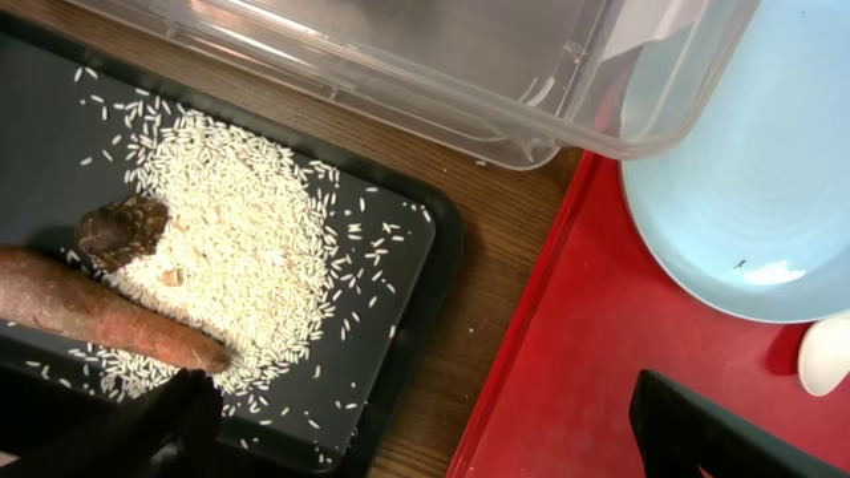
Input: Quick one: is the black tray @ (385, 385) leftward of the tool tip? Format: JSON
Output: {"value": true}
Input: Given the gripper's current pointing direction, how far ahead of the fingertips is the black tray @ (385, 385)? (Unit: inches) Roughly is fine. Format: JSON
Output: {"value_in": 4}
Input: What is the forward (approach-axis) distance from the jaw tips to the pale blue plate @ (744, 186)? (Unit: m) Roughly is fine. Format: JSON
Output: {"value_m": 0.14}
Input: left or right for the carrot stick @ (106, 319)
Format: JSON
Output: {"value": "left"}
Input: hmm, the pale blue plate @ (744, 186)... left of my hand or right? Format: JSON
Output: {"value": "right"}
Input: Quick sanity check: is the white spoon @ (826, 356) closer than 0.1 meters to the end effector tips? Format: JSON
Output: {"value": false}
